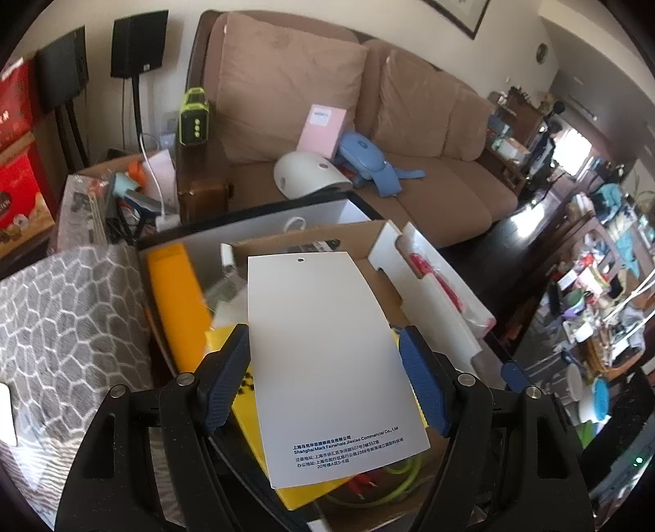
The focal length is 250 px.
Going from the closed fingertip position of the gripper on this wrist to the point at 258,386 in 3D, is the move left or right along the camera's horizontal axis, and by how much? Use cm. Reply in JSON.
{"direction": "left", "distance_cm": 2.9}

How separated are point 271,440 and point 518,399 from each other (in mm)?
96

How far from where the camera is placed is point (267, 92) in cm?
61.8

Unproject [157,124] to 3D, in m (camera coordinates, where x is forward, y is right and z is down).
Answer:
(0.748, -0.684, -0.568)

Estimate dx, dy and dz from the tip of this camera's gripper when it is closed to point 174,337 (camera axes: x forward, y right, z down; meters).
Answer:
(0.014, -0.102, 0.016)

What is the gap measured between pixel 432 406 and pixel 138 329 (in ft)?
0.978

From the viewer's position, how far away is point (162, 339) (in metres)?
0.138

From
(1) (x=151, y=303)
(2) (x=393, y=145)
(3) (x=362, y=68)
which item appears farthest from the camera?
(2) (x=393, y=145)

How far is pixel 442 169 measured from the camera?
1128 mm

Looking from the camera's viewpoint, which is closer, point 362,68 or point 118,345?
point 118,345

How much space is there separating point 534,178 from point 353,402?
14.415 ft

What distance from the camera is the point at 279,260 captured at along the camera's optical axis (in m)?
0.158

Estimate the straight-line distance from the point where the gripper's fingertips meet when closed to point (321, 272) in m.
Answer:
0.038

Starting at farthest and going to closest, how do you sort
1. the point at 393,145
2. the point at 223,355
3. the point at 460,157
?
the point at 460,157 > the point at 393,145 > the point at 223,355

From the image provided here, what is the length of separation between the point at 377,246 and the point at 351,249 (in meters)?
0.031

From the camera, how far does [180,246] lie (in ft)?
0.665

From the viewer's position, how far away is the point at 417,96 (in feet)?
3.131

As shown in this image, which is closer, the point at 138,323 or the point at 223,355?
the point at 223,355

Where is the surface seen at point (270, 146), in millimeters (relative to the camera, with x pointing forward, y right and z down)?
(697, -165, -355)

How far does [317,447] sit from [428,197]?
37.39 inches

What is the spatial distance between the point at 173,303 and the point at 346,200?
0.259 meters

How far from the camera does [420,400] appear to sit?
8.2 cm

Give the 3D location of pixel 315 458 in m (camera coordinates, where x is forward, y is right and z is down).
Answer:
(0.077, -0.004, 0.076)

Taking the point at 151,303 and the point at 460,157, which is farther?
the point at 460,157

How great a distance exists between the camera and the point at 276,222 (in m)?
0.278

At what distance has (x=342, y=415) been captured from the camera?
0.302ft

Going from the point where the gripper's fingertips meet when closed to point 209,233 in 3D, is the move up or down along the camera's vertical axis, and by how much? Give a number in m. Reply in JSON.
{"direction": "up", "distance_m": 0.064}
